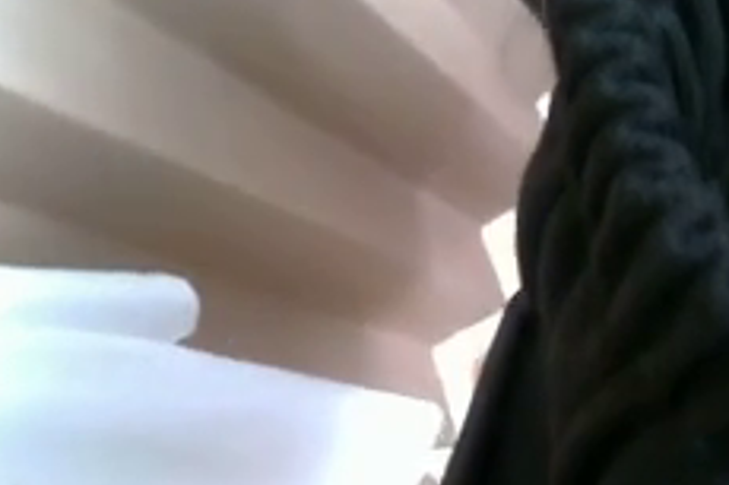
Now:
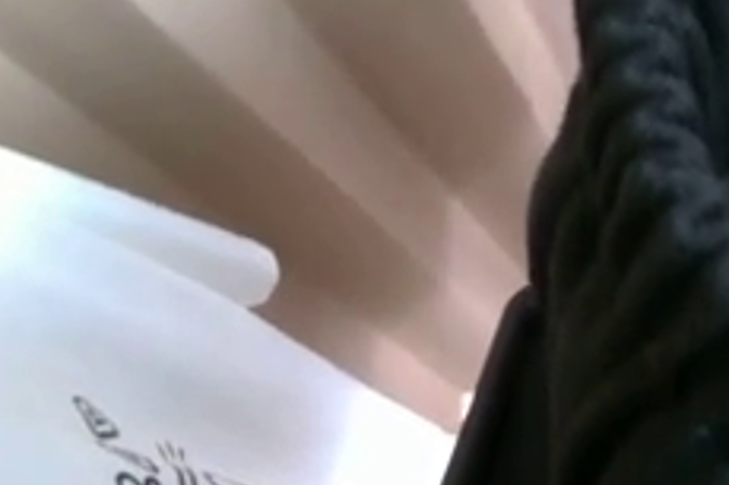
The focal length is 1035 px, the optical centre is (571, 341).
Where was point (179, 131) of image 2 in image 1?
[55, 181]
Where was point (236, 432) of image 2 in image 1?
[195, 475]
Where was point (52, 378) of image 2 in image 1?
out of view
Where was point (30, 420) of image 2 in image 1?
out of view
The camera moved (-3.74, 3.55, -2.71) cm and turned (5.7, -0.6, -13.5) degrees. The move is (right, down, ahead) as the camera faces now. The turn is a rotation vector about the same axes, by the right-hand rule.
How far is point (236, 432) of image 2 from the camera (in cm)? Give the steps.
In image 1: (195, 475)
Lens distortion: small
Without the rotation = (195, 475) rotated by (-5.7, 0.6, 13.5) degrees = (169, 488)
Parallax in x = 169 - 236 = -67 px
Pixels from centre = 169 - 571 = -402 px
Depth = (focal length × move right - pixels from centre × move ahead) / parallax = (1035 × (-3.74) - (-402) × (-2.71)) / (-67) = (-3870.9 - 1089.42) / (-67) = -4960.32 / (-67) = 74.0 cm
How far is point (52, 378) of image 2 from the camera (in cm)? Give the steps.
In image 1: out of view, so can't triangulate
Depth by eye ≈ 54.9 cm
